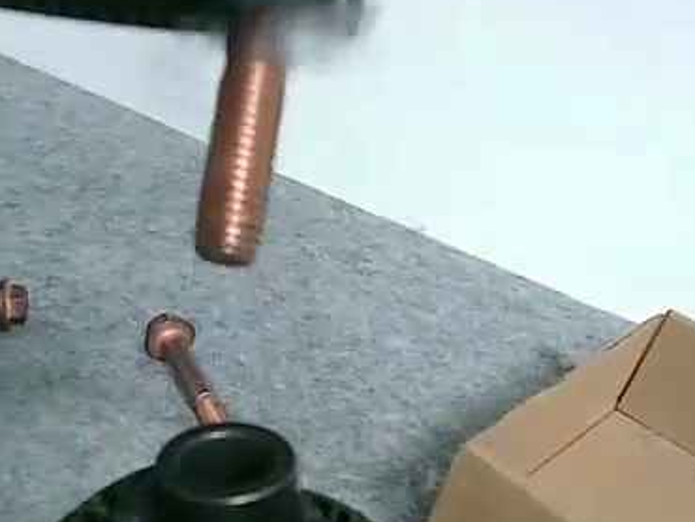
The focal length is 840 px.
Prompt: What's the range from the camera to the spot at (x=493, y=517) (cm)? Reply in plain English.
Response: Around 24.1 cm.

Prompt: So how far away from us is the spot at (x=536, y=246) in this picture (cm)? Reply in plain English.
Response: Looks like 46.9 cm.

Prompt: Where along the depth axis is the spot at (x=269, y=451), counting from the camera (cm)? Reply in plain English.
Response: 11.6 cm.

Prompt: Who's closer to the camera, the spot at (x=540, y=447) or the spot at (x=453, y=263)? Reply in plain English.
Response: The spot at (x=540, y=447) is nearer the lens.

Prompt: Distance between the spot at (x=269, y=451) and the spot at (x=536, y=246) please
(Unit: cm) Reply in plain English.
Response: 37.1 cm or so.

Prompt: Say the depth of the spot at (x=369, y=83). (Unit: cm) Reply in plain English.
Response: Estimated at 47.9 cm.

